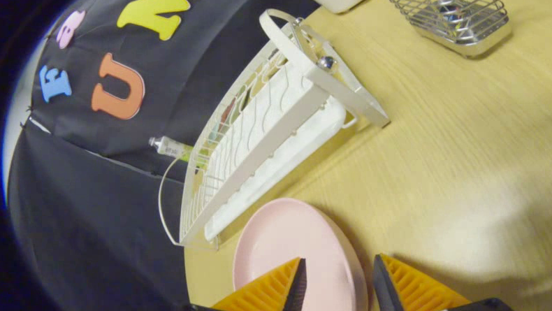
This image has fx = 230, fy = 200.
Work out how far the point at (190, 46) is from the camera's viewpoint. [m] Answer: 0.654
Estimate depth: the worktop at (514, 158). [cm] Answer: 6.9
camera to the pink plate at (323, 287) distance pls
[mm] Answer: 148
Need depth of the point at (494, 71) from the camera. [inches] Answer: 3.6
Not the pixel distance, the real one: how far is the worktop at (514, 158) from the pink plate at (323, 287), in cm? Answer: 17.3
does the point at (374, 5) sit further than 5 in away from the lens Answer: yes
